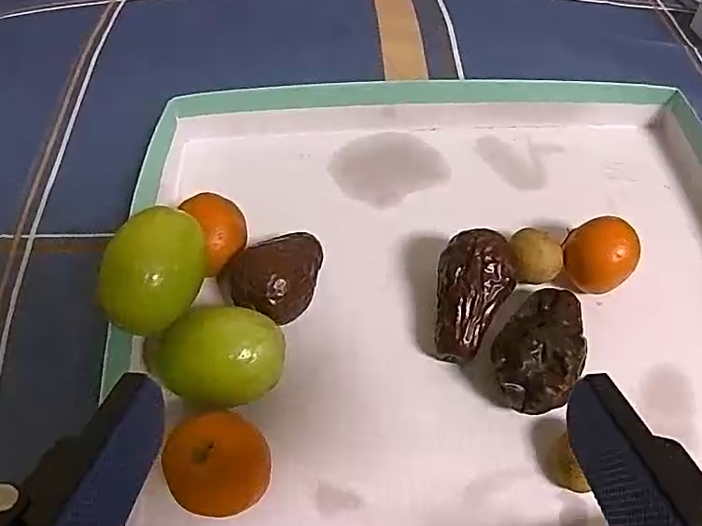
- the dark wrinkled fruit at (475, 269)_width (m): 0.027
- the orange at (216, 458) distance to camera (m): 0.173
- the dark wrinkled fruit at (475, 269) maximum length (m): 0.051
